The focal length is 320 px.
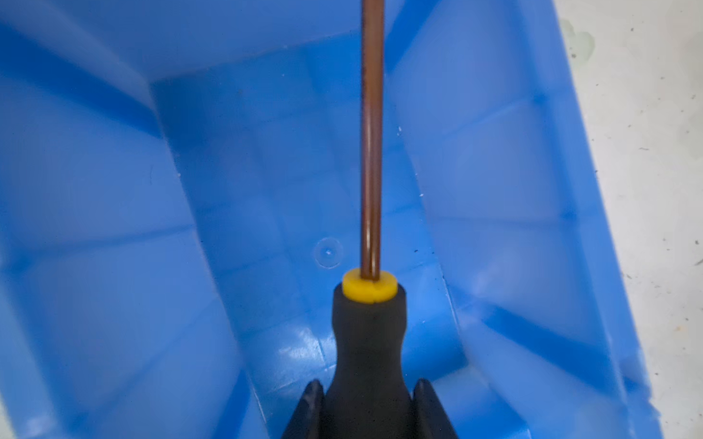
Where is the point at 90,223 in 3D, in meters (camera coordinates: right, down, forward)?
(-0.075, 0.001, 0.098)

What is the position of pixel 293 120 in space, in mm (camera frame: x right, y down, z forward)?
(-32, -52, 185)

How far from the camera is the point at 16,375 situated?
0.236 feet

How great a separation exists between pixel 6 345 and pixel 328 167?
5.53 inches

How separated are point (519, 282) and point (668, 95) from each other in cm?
22.2

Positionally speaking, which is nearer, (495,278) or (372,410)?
(372,410)

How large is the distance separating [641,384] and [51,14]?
214 mm

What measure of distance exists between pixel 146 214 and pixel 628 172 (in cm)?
29.3

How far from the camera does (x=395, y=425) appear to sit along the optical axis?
0.073 meters

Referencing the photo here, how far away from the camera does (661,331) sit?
0.739 feet

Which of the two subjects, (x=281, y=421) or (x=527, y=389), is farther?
(x=281, y=421)

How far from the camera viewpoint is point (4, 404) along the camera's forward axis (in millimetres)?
72

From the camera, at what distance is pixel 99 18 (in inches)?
4.82

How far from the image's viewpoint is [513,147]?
10.3cm

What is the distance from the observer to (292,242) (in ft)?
0.613

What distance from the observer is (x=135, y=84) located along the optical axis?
15.9cm

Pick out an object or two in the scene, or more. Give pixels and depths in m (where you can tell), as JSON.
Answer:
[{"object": "screwdriver", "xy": [372, 164]}, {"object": "bin", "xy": [494, 164], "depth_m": 0.115}]
